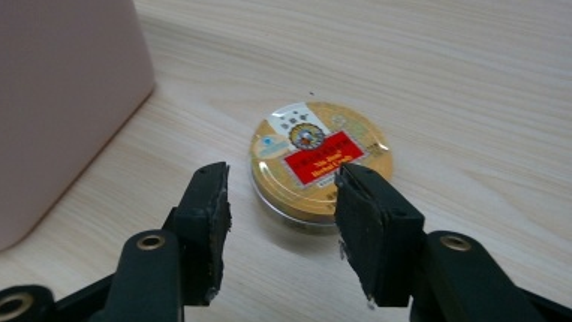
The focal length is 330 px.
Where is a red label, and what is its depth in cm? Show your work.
Pixel: (321, 162)
Edge pixels: (319, 146), (331, 171)
Apparent size = √((331 - 319)² + (171 - 146)²) = 28 px
Actual size ≈ 1.4 cm
Distance from the camera = focal length × actual size / apparent size = 330 × 1.4 / 28 = 16.5 cm
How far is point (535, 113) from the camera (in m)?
0.204
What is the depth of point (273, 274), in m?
0.150
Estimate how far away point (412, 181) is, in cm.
17.8
